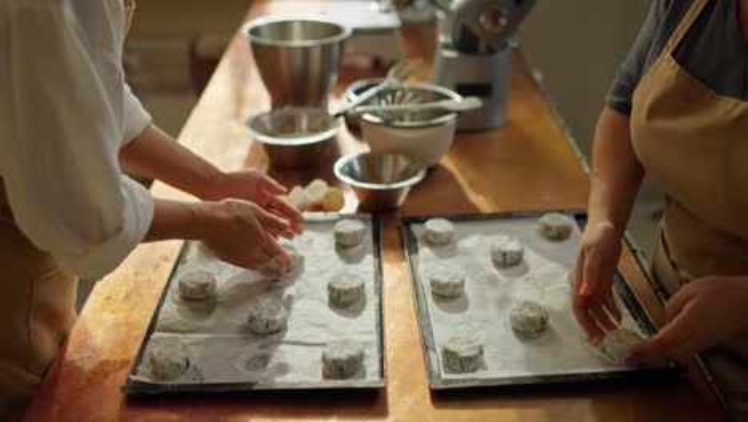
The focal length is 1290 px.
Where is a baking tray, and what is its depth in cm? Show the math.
Position in the image: (518, 379)
Endpoints: (413, 280), (681, 370)
Span in pixels = sqrt((681 - 413)^2 + (370 - 280)^2) = 283 px
True span ≈ 41.0 cm
Distance from the camera = focal length * true span / span in pixels = 1290 * 41.0 / 283 = 186.9 cm
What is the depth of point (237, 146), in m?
2.488
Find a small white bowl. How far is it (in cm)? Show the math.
Position in the image: (413, 125)
Endpoints: (362, 128), (456, 120)
Span in pixels = sqrt((456 - 362)^2 + (128 - 120)^2) = 94 px
True span ≈ 17.1 cm
Distance from the camera = focal length * true span / span in pixels = 1290 * 17.1 / 94 = 234.7 cm
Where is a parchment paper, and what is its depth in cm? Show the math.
Position in the image: (301, 301)
Endpoints: (147, 346), (374, 291)
Span in pixels = sqrt((374 - 147)^2 + (346 - 291)^2) = 234 px
True span ≈ 33.8 cm
Distance from the camera = focal length * true span / span in pixels = 1290 * 33.8 / 234 = 186.3 cm
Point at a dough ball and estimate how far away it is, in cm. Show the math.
Position in the image: (619, 344)
Endpoints: (603, 354), (636, 333)
Span in pixels = sqrt((636 - 603)^2 + (354 - 333)^2) = 39 px
True span ≈ 5.4 cm
Distance from the camera = focal length * true span / span in pixels = 1290 * 5.4 / 39 = 178.6 cm
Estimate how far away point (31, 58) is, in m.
1.550
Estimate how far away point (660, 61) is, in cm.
186.5
